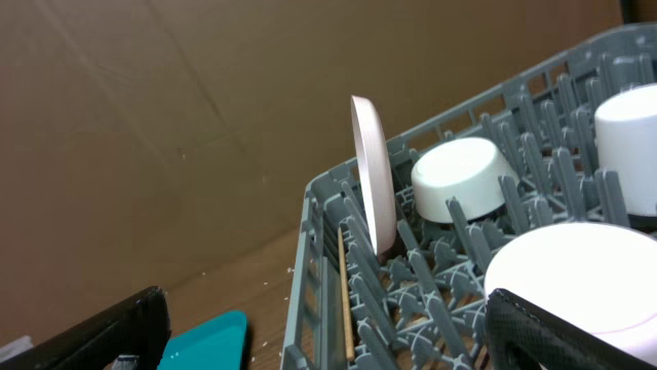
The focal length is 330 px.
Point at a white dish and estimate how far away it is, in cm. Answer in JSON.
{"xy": [373, 159], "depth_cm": 30.3}
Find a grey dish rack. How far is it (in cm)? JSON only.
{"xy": [603, 65], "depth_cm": 45.4}
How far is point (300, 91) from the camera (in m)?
0.570
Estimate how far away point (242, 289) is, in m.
0.560
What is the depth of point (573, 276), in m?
0.188
